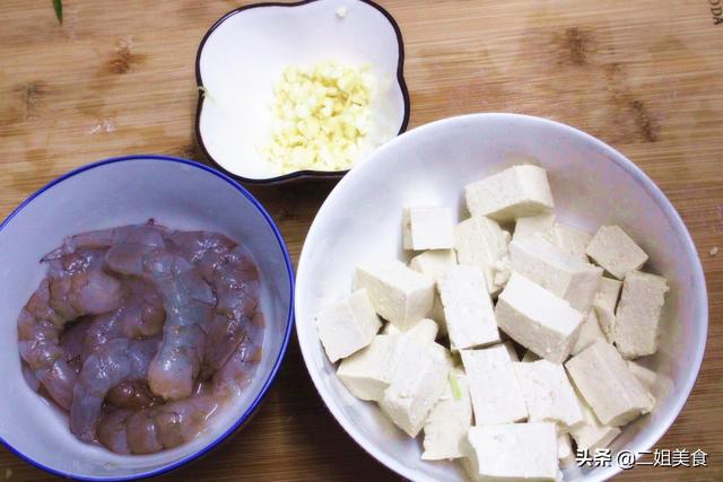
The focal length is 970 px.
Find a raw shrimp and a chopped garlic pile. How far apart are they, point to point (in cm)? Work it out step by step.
Raw shrimp: at (142, 333), depth ≈ 37.7 cm
Chopped garlic pile: at (320, 116), depth ≈ 42.3 cm
Difference in the image plane ≈ 11.2 cm
Depth difference = 42.3 - 37.7 = 4.6 cm
Straight-line distance = √(difference in the image plane² + depth difference²) = √(11.2² + 4.6²) = 12.1 cm
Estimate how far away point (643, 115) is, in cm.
42.6
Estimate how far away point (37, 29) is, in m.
0.457
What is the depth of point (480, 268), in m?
0.370
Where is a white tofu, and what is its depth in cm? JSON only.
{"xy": [416, 384], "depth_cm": 34.1}
